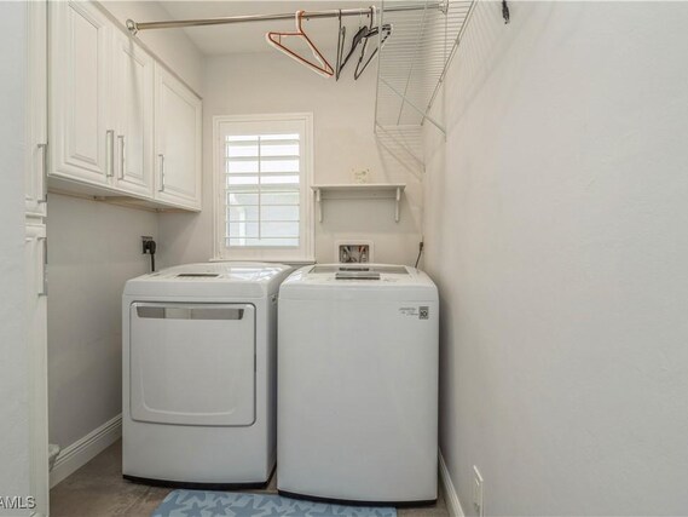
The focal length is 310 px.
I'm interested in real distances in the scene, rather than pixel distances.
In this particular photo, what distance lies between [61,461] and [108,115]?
5.59ft

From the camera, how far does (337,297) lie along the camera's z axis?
1353mm

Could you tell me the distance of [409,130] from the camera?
7.38ft

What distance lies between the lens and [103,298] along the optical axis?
5.80 ft

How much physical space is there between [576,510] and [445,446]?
1.02 meters

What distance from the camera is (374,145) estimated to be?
2.26 m

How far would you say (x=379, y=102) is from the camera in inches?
86.6

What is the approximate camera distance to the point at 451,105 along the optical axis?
4.54 ft

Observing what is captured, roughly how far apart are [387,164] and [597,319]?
1911 mm

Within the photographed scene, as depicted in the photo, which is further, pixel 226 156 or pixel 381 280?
pixel 226 156

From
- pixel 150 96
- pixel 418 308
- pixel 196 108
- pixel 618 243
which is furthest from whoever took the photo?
pixel 196 108

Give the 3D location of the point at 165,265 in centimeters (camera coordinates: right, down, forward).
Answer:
(-135, 6, 229)

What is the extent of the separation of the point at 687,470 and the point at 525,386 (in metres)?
0.36

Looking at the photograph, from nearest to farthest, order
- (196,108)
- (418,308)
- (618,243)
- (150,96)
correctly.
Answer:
1. (618,243)
2. (418,308)
3. (150,96)
4. (196,108)

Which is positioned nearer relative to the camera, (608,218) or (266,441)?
(608,218)

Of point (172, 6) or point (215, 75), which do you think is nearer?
point (172, 6)

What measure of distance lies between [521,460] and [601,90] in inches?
31.8

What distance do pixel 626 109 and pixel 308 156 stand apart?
78.7 inches

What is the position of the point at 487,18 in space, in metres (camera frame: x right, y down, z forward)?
(0.44, -0.74, 0.96)

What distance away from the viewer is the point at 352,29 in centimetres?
202

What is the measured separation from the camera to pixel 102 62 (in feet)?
4.60

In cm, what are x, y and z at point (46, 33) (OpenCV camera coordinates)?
(-114, -86, 116)

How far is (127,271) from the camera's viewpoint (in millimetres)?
1954
